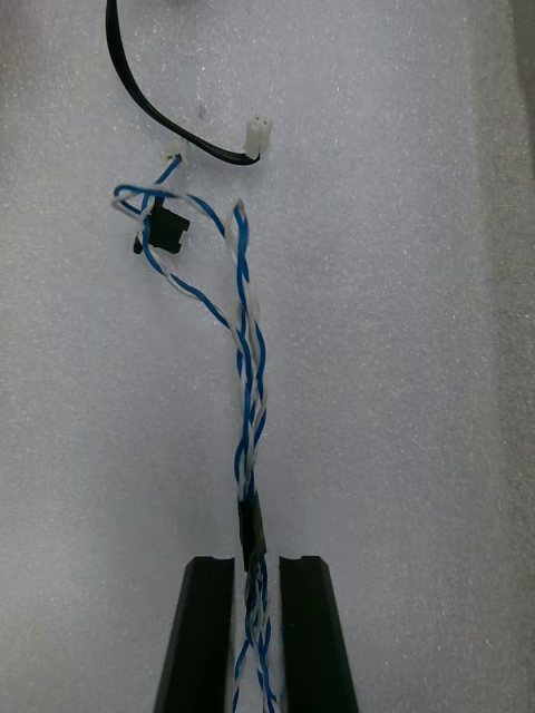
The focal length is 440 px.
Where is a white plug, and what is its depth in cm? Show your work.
Position in the image: (260, 139)
Edges: (254, 159), (260, 117)
Size in the image = √((260 − 254)² + (159 − 117)²) = 42 px
Actual size ≈ 1.0 cm
Distance from the camera = focal length × actual size / size in the image = 440 × 1.0 / 42 = 10.5 cm
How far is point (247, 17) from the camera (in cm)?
10.4
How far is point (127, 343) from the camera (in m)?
0.11
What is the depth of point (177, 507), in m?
0.11
